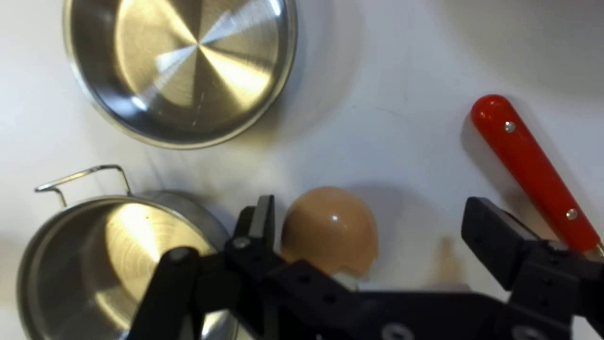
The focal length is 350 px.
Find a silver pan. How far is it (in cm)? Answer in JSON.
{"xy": [188, 71], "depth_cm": 17.0}
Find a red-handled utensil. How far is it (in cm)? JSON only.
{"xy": [533, 165], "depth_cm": 15.7}
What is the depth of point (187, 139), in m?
0.16
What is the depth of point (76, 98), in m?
0.18
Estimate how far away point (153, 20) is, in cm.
16.7
